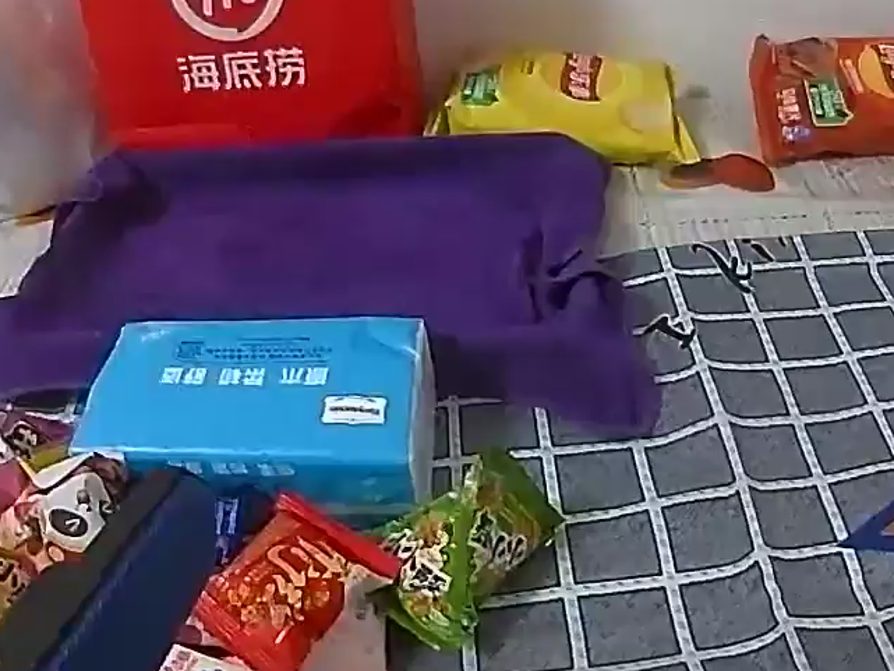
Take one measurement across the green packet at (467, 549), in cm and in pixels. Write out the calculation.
True size ≈ 4.4 cm
Edge pixels: (416, 508), (504, 579)
Apparent size = √((504 - 416)² + (579 - 508)²) = 113 px
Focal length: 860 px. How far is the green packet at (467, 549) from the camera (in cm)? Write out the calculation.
Distance = focal length × true size / apparent size = 860 × 4.4 / 113 = 33.5 cm
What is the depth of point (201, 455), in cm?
32.1
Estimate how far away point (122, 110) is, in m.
0.56
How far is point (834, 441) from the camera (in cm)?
39.3
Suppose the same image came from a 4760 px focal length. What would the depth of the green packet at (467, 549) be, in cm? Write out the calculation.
Distance = focal length × true size / apparent size = 4760 × 4.4 / 113 = 185.3 cm
